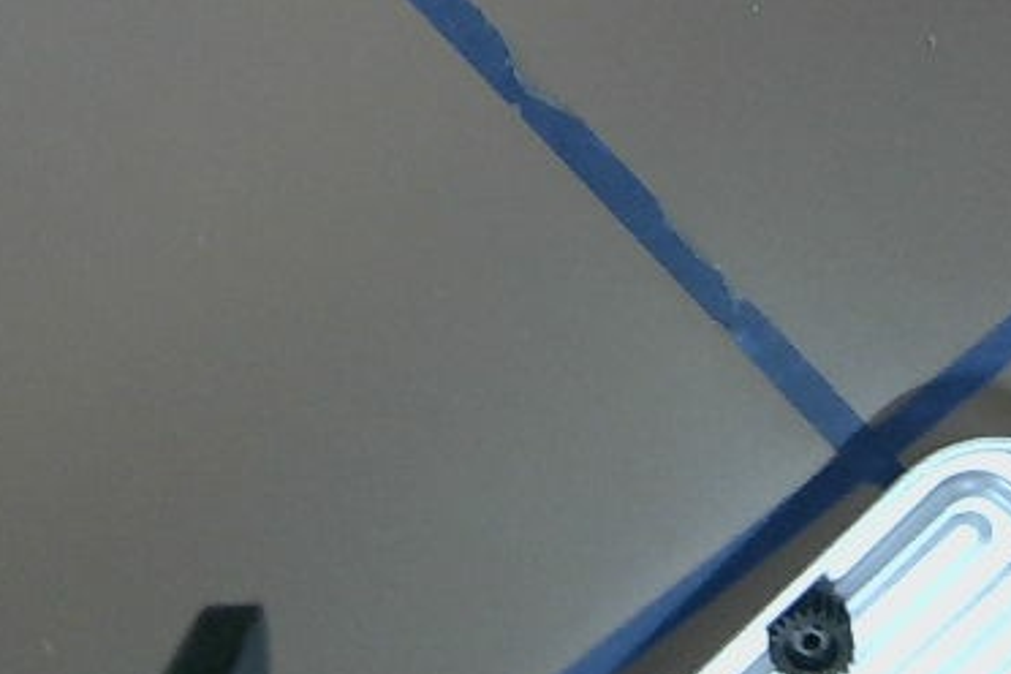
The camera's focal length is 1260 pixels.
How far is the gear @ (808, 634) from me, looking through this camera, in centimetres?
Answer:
31.8 cm.
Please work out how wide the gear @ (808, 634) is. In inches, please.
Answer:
0.9 in.
